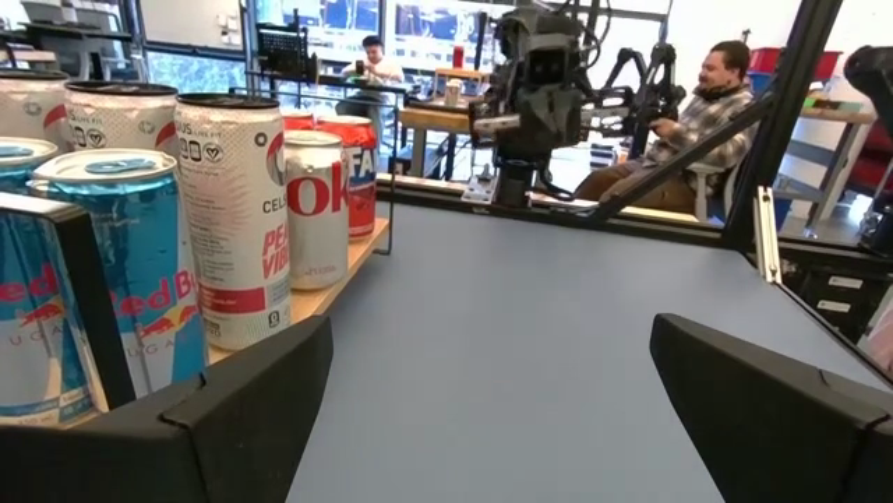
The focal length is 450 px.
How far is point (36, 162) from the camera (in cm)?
19.2
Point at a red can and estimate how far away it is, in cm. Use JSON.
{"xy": [352, 127], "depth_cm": 43.4}
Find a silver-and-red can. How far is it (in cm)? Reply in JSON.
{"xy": [317, 169], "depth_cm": 33.0}
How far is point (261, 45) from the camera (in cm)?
429.2
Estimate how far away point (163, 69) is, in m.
4.801
